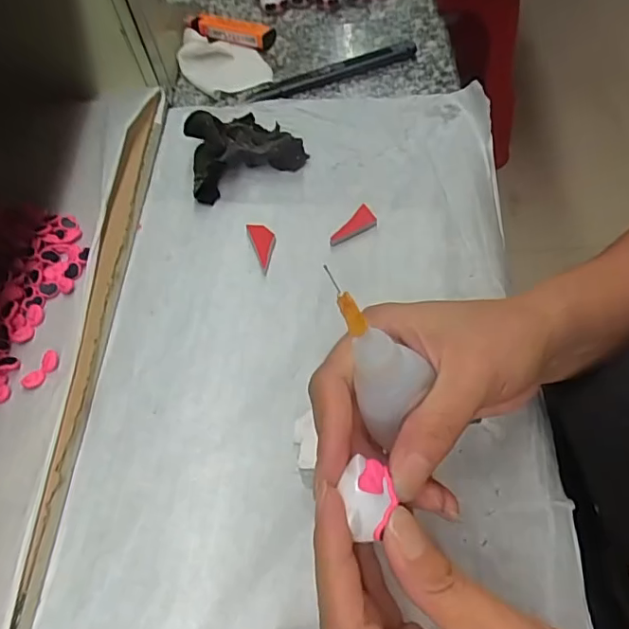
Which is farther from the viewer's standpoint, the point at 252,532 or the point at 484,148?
the point at 484,148

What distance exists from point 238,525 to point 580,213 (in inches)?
61.71

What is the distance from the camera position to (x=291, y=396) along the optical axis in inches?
11.49

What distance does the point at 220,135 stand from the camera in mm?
383

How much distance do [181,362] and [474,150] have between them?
0.25 metres

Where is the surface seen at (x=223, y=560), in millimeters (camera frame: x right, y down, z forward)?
(-42, 114, 252)

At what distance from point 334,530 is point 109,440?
16.9 cm

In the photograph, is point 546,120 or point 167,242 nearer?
point 167,242

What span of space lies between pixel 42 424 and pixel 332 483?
18.4cm

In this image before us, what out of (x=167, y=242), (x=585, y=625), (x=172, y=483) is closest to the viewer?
(x=585, y=625)

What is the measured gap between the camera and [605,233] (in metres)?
1.55

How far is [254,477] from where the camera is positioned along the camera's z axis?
27.1cm

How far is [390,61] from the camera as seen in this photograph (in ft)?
1.46

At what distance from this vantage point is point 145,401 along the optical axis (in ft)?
0.98

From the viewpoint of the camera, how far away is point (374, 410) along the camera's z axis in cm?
19.0

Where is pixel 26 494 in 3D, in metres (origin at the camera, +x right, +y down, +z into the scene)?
(-0.140, 0.088, 0.263)

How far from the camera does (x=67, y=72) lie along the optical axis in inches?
15.38

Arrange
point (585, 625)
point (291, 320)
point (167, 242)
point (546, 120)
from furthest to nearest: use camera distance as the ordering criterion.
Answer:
point (546, 120), point (167, 242), point (291, 320), point (585, 625)

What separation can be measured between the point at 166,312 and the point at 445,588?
0.742ft

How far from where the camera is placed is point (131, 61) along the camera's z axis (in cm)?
40.3

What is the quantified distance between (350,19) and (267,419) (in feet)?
1.27

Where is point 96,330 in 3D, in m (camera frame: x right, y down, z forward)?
(-0.126, 0.009, 0.314)

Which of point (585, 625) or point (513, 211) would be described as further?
point (513, 211)
